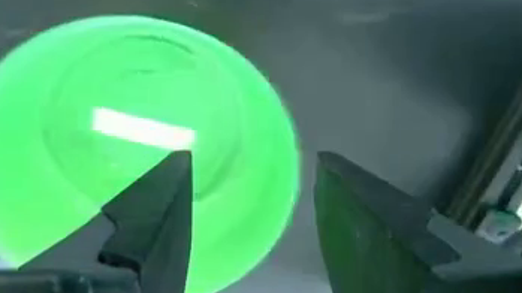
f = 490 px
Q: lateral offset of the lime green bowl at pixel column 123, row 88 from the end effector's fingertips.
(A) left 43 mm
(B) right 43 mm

(A)

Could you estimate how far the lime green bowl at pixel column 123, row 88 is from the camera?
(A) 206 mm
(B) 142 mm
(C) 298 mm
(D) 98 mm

(A)

